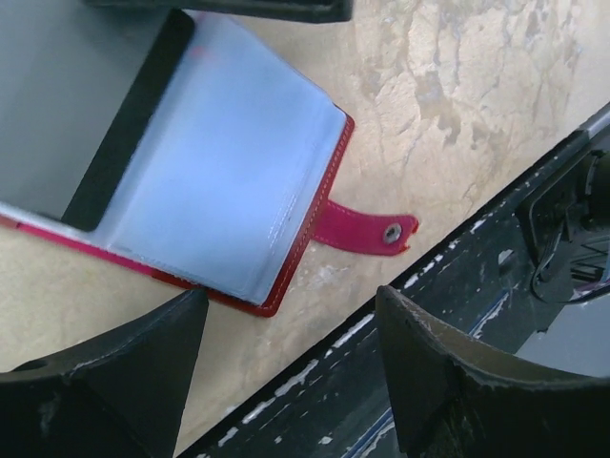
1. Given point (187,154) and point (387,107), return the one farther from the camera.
The more distant is point (387,107).
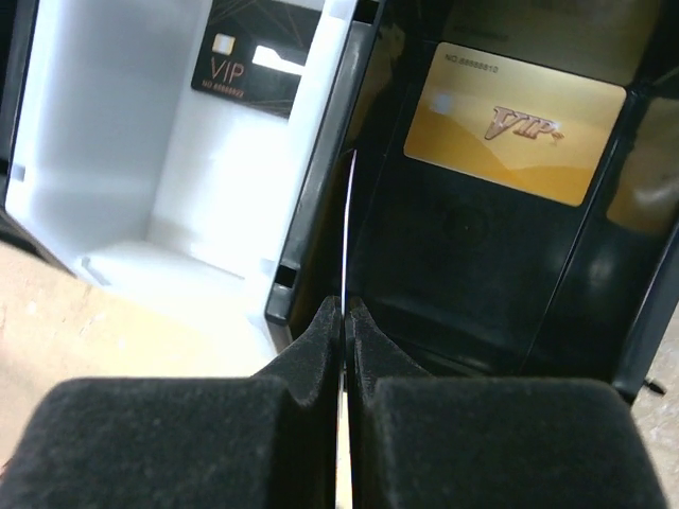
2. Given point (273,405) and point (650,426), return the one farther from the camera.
The more distant is point (650,426).
